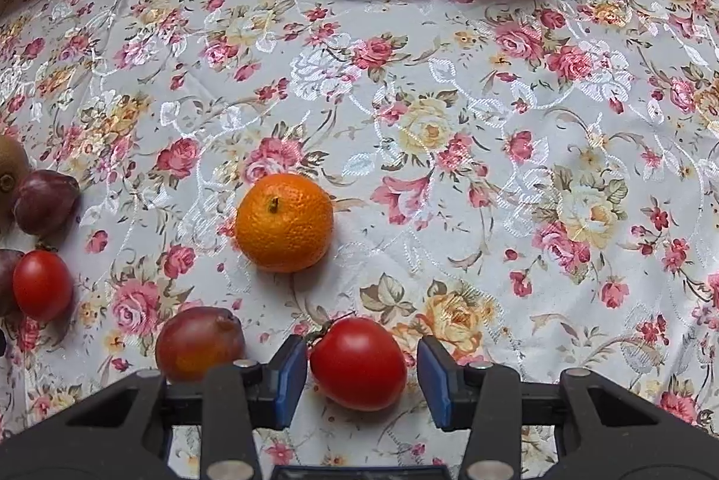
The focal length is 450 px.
How broad is the mandarin seen at (286, 215)? No need to be exact.
4 centimeters
The tomato seen at (358, 365): how wide?
a) 3 centimeters
b) 2 centimeters
a)
What depth would a depth sensor at the camera report for the mandarin seen at (286, 215)?
a) 9 centimeters
b) 16 centimeters
b)
Along the viewing direction, how far away is the tomato seen at (358, 365)?
a) 13 centimeters
b) 7 centimeters
a)
